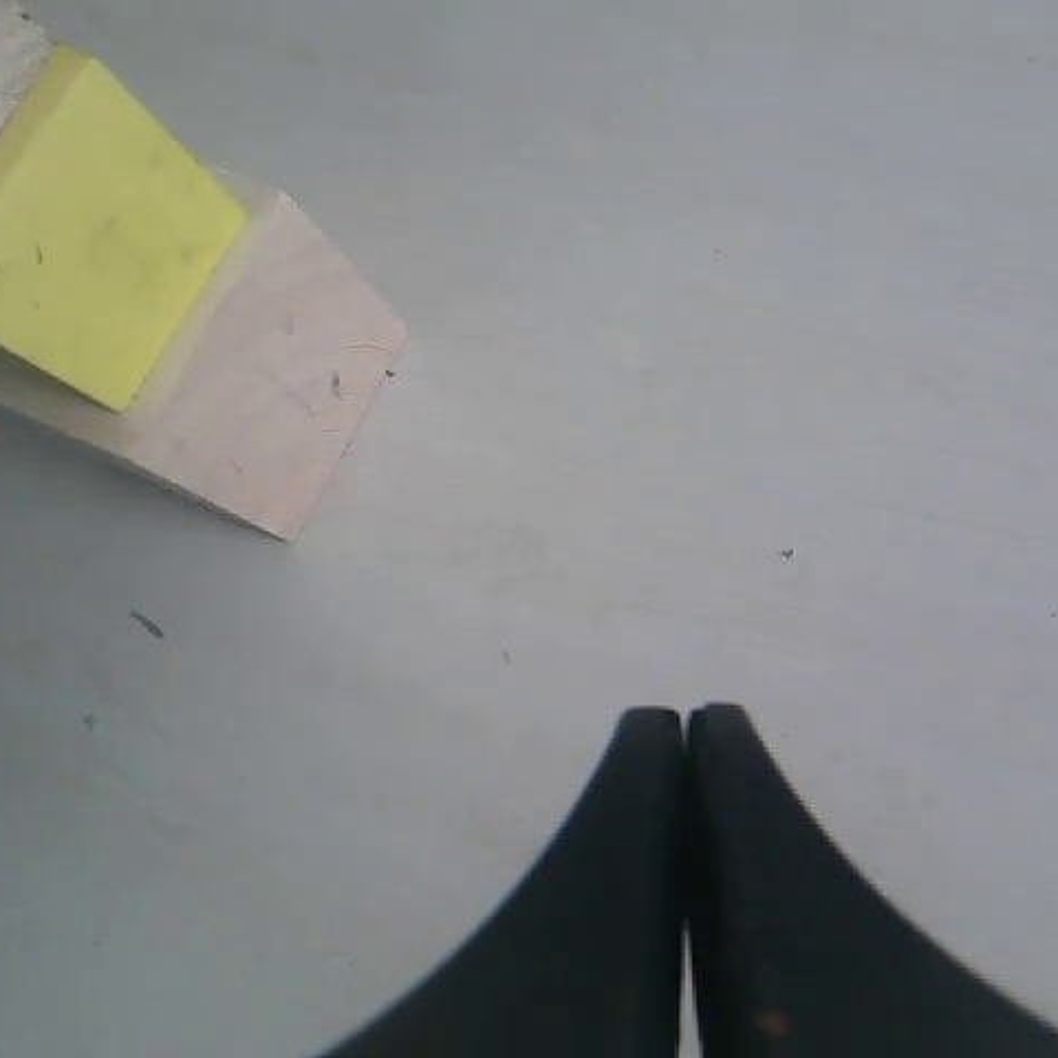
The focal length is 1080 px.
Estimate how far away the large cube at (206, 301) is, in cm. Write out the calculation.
Actual span ≈ 8.0 cm
Opposite edges: (128, 466), (263, 183)
Span in pixels = √((263 - 128)² + (466 - 183)²) = 314 px
Distance from the camera = focal length · actual span / span in pixels = 1080 · 8.0 / 314 = 27.5 cm
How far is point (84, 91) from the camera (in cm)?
22.7
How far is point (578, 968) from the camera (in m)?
0.069
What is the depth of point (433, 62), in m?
0.387
